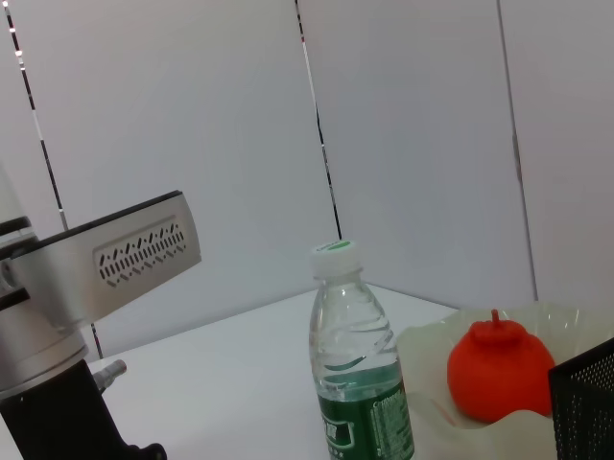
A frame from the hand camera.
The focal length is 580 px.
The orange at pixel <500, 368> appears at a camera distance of 449 millimeters.
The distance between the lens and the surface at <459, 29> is 610 millimeters.
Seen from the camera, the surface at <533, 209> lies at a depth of 584 millimeters.
